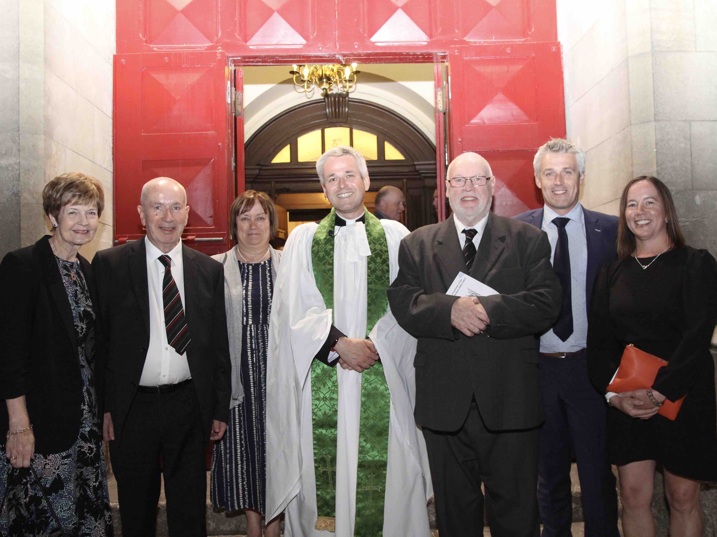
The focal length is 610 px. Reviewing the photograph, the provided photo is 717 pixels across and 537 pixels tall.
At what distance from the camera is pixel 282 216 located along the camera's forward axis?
34.6 feet

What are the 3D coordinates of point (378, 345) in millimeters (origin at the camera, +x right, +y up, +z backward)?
(89, -347, -2742)

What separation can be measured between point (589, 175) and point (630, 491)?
265 centimetres

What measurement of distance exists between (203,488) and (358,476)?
70cm

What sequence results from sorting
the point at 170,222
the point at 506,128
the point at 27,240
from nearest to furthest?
the point at 170,222
the point at 27,240
the point at 506,128

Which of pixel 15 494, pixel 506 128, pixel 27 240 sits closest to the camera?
pixel 15 494

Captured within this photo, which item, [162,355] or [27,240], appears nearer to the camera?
[162,355]

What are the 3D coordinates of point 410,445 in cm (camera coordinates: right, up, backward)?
(24, -82, -279)

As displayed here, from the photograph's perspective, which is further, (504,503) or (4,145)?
(4,145)

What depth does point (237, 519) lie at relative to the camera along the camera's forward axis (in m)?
3.61

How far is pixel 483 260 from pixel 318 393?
1.05 metres

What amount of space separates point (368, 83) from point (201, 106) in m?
4.12

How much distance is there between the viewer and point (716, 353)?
318cm

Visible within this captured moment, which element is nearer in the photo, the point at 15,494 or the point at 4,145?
the point at 15,494

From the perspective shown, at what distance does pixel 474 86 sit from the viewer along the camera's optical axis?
4780 mm

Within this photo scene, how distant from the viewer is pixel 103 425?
2.66 m

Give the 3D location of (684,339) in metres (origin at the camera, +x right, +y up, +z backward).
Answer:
(1.30, -0.28, -2.41)

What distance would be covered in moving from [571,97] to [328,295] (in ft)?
9.78

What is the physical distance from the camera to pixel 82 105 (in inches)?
169

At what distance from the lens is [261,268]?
128 inches

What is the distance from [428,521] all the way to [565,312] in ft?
3.77

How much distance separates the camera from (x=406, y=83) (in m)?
8.07

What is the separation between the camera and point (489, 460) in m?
2.36
